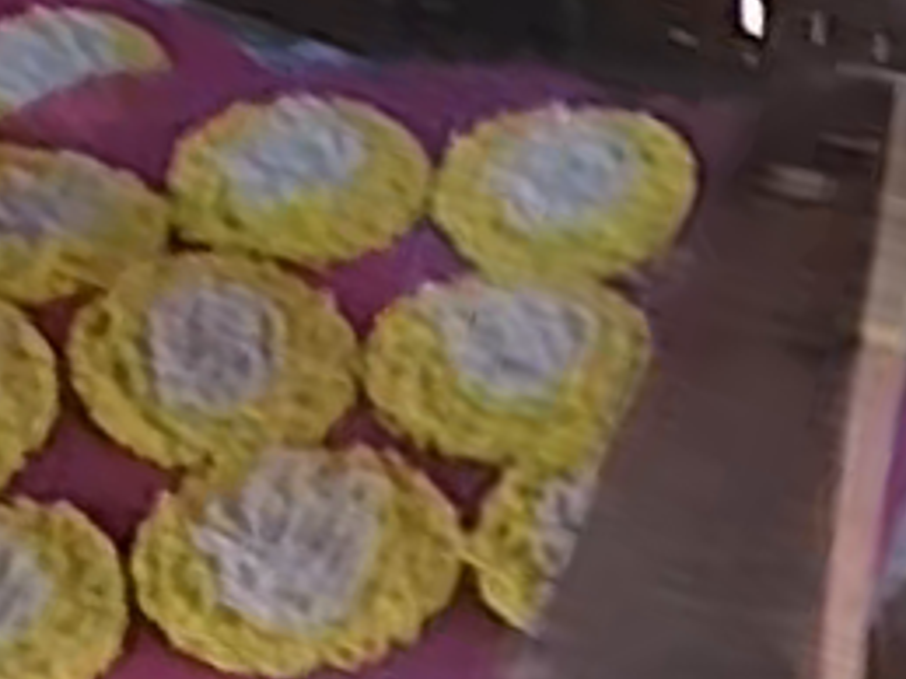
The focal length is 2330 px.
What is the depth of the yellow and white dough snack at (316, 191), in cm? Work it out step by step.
Edges: (167, 180), (432, 180)
Actual size ≈ 8.1 cm
Size in the image = 432 − 167 = 265 px
Distance from the camera = focal length × actual size / size in the image = 2330 × 8.1 / 265 = 71.2 cm
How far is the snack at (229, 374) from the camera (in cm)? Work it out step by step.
Edges: (66, 361), (359, 361)
Actual size ≈ 8.2 cm
Size in the image = 359 − 66 = 293 px
Distance from the camera = focal length × actual size / size in the image = 2330 × 8.2 / 293 = 65.2 cm
